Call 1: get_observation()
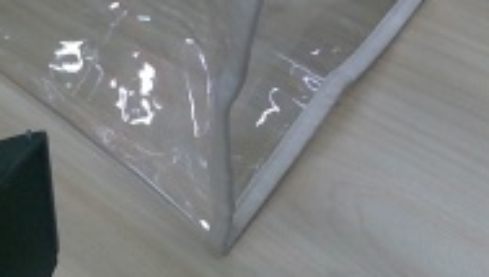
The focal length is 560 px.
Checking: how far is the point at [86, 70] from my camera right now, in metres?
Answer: 0.309 metres
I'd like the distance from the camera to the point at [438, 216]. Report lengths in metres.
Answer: 0.258 metres
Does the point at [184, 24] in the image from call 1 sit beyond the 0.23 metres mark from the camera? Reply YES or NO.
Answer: YES
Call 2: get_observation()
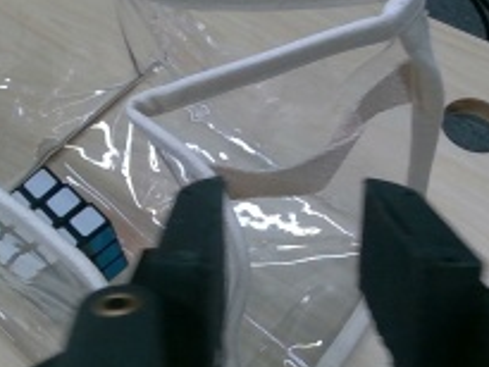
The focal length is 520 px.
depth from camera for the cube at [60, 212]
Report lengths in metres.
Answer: 0.285 metres
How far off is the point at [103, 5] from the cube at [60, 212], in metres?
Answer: 0.246 metres
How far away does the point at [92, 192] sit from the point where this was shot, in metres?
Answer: 0.359 metres
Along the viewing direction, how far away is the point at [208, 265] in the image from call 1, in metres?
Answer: 0.250 metres
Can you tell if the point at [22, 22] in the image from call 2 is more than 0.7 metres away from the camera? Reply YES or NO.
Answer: NO
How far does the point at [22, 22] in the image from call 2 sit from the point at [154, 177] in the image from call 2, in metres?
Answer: 0.208 metres
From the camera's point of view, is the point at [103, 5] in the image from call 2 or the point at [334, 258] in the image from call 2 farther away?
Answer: the point at [103, 5] in the image from call 2
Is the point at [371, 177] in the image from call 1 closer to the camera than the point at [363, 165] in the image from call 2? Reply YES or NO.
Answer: YES
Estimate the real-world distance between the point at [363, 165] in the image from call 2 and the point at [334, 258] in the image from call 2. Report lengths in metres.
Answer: 0.075 metres
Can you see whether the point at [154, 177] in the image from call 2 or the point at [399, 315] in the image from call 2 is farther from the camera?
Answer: the point at [154, 177] in the image from call 2
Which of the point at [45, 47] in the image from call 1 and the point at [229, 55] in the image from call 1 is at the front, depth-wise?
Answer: the point at [229, 55] in the image from call 1
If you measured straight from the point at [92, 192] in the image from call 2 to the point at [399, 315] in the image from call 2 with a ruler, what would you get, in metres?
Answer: 0.307 metres
